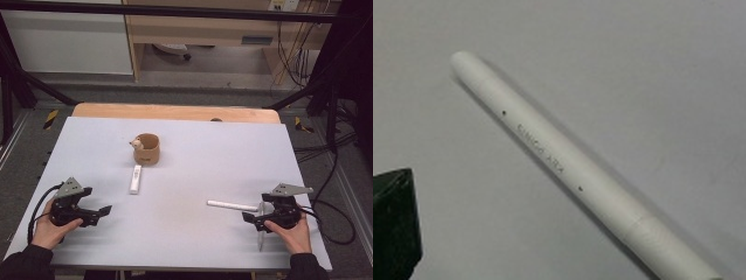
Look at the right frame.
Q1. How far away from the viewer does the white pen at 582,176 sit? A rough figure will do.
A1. The white pen at 582,176 lies at roughly 14 cm from the camera.

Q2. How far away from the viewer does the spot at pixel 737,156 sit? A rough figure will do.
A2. The spot at pixel 737,156 lies at roughly 14 cm from the camera.

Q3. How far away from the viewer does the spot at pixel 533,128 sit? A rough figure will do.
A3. The spot at pixel 533,128 lies at roughly 15 cm from the camera.

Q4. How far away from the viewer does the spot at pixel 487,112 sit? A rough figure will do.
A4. The spot at pixel 487,112 lies at roughly 18 cm from the camera.

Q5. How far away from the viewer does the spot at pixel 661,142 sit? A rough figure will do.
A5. The spot at pixel 661,142 lies at roughly 15 cm from the camera.

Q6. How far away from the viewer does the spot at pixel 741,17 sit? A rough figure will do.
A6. The spot at pixel 741,17 lies at roughly 18 cm from the camera.

